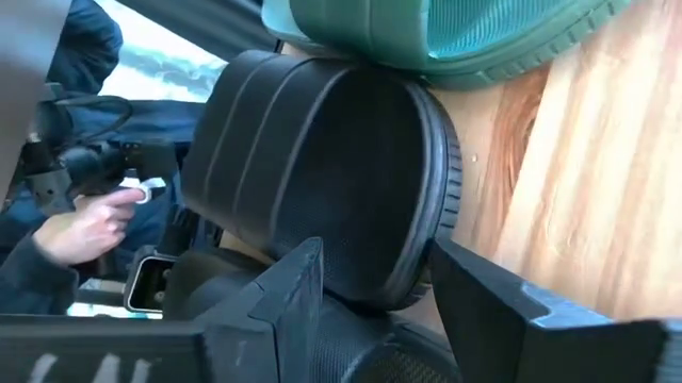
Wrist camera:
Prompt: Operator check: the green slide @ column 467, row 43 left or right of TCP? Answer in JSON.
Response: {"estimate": "right"}

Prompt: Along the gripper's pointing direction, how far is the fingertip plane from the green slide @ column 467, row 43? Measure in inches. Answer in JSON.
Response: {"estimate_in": 1.2}

